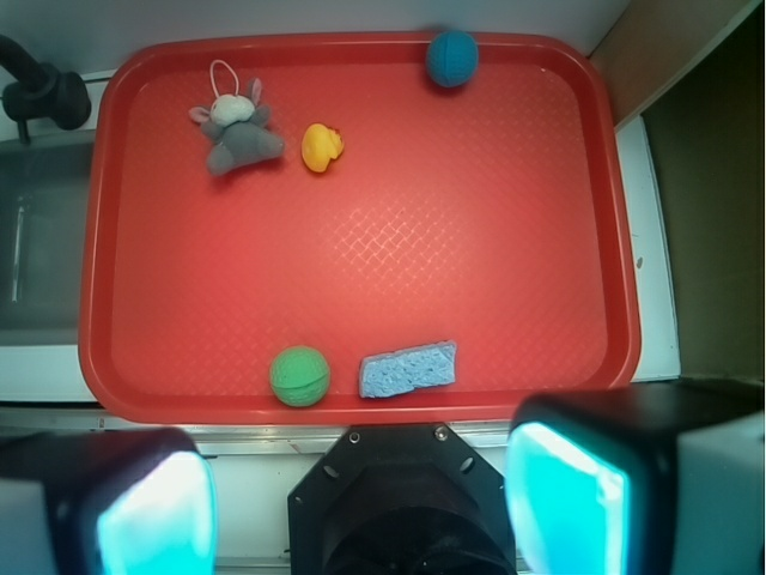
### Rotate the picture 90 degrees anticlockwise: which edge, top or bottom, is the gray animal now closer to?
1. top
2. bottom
2

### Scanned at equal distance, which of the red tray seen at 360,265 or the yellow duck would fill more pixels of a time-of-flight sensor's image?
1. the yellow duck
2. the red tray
2

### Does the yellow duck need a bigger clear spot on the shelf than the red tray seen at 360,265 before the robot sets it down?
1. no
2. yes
1

